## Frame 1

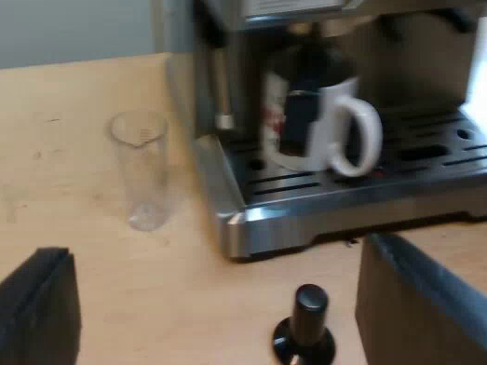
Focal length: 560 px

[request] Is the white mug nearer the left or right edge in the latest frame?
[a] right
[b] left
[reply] [a]
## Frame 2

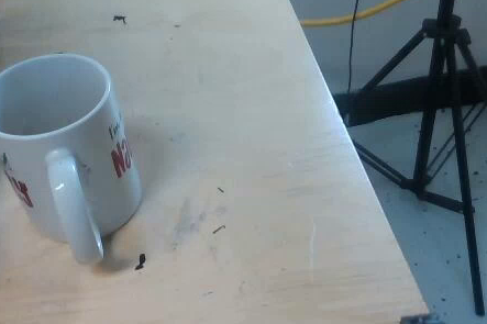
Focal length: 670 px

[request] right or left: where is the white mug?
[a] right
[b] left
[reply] [b]
